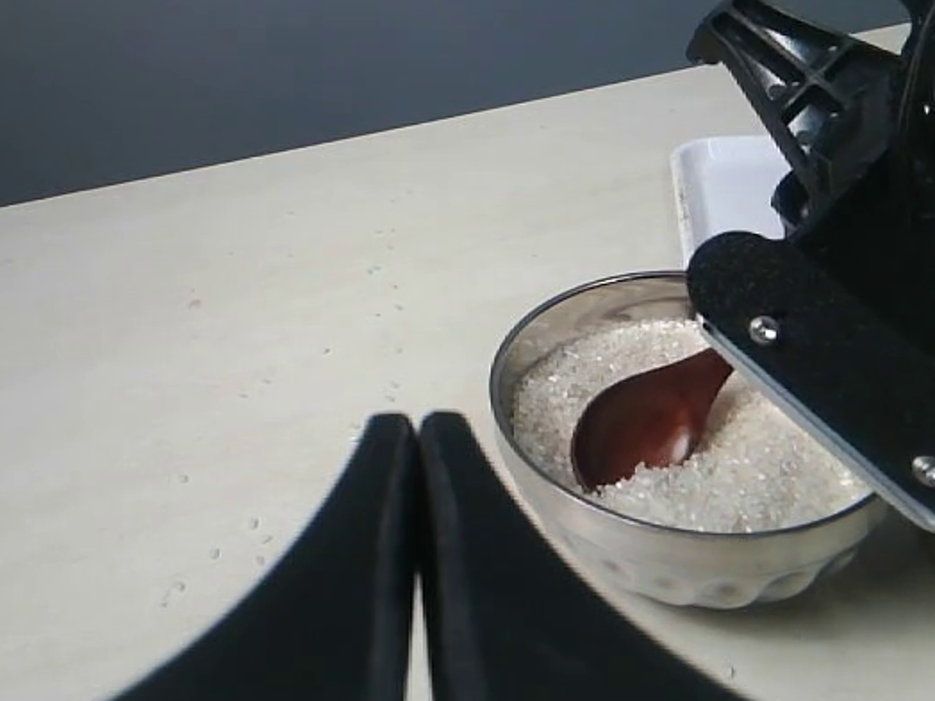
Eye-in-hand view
To center the gripper on the rice at [775, 455], go left or right? right
Along the approach direction, how far must the gripper still advance to reach the bowl at [650, 562] (inches)? Digits only. 5.0
How far does the hand have to reach forward to get level with the rice at [775, 455] (inches)? Digits only. 7.4
In this wrist-cam shot, should you move up or down to point straight at the bowl at [650, 562]? down
